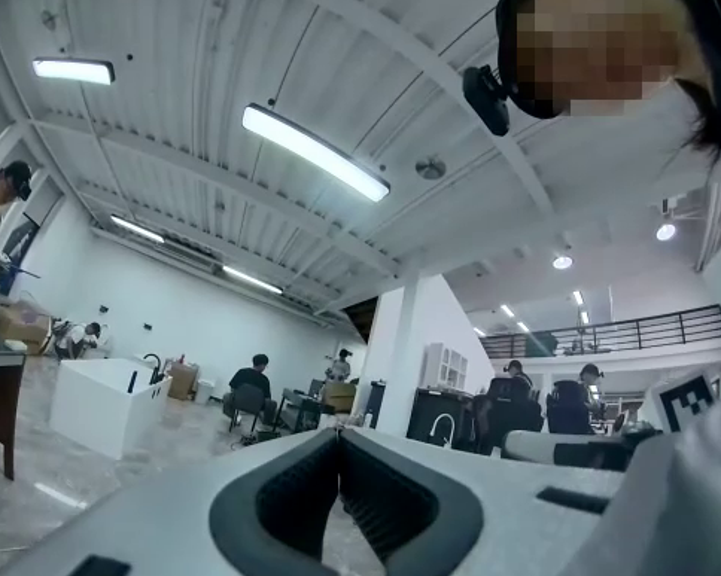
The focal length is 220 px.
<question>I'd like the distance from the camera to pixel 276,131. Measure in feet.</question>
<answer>4.2</answer>
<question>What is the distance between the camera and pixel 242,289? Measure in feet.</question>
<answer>13.6</answer>
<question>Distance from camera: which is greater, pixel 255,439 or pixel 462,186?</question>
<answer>pixel 255,439</answer>
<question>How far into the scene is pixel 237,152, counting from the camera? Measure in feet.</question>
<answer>5.9</answer>
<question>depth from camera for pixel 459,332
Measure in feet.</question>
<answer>13.7</answer>
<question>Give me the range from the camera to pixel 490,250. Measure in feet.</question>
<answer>6.5</answer>
